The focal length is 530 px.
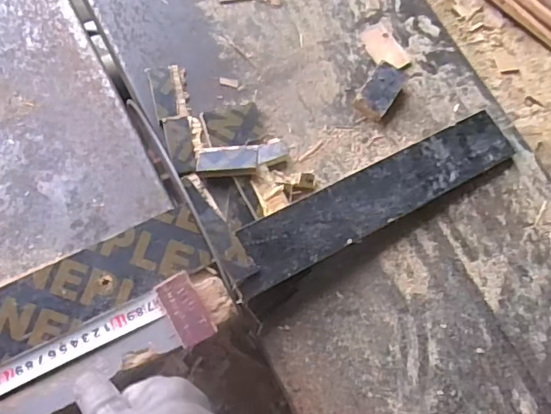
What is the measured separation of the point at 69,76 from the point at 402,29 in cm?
40.0

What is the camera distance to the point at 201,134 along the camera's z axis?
57.9 cm

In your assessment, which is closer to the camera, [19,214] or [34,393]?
[34,393]

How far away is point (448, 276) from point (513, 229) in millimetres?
95

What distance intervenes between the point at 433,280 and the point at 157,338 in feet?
0.973

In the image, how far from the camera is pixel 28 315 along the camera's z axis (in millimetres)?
462

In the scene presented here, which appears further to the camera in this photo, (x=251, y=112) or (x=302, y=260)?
(x=251, y=112)

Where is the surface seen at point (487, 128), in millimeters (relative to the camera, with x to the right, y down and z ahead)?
(242, -90, 624)

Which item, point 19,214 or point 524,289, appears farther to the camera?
point 524,289

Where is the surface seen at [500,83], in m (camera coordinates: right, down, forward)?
(0.633, -0.348, 1.538)

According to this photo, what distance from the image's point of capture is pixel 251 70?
61.3cm

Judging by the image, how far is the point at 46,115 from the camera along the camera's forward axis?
1.842ft

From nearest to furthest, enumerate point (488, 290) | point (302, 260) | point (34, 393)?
point (34, 393)
point (302, 260)
point (488, 290)

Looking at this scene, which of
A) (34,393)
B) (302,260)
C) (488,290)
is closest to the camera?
(34,393)

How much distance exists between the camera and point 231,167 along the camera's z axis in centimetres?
54.4

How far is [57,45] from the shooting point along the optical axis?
0.583 metres

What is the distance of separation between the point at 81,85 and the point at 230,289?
28.5 centimetres

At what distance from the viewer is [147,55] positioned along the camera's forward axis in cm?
60.0

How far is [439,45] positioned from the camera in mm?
658

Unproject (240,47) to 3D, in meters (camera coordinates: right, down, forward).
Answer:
(-0.041, -0.186, 0.618)

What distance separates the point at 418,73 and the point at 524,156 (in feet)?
0.506

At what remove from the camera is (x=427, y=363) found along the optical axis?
55.1 centimetres

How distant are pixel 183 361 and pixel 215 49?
53.7 centimetres
